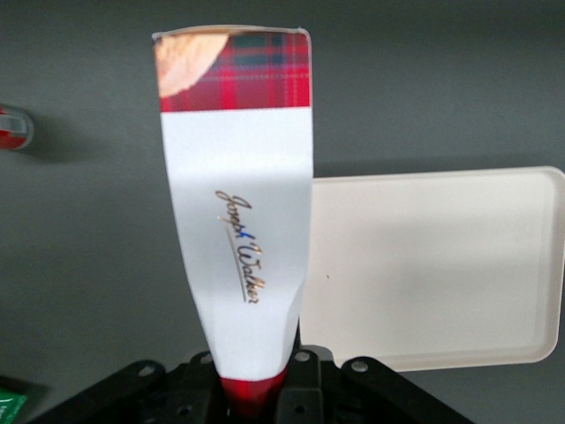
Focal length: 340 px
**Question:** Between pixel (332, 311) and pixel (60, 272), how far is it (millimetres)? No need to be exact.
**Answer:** 345 millimetres.

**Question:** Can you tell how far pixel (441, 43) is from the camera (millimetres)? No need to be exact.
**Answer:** 403 millimetres.

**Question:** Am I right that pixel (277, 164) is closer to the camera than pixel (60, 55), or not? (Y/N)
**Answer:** Y.

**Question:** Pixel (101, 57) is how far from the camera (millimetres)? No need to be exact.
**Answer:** 385 millimetres.

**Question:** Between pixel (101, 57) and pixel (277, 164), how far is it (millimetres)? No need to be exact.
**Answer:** 399 millimetres.

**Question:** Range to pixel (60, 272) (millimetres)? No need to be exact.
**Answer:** 424 millimetres.

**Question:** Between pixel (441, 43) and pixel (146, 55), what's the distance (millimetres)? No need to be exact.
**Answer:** 346 millimetres.

